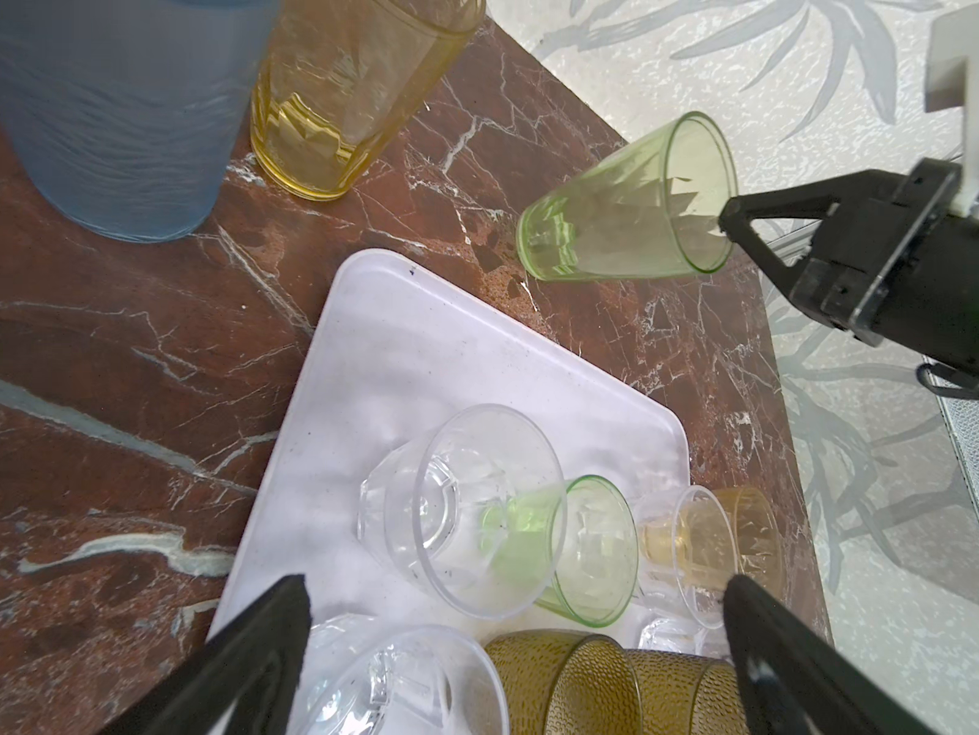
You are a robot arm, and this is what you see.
Suppose someone nudged the grey-blue tumbler at (115, 85) farther from the gripper. In the camera's view, would it shift left or right?
left
To centre the grey-blue tumbler at (115, 85) in the photo, should the camera be panned right or left?
left
